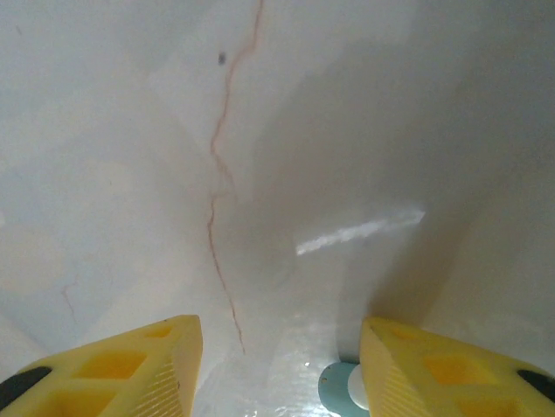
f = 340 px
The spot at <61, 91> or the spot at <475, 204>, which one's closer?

The spot at <475, 204>

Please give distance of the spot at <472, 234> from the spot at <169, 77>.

0.071 meters

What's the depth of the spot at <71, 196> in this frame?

0.116 meters

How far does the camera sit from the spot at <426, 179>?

0.065 meters

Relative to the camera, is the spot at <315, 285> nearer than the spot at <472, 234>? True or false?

False

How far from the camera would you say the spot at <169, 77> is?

0.073 meters

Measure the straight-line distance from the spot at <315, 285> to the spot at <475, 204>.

0.046 meters

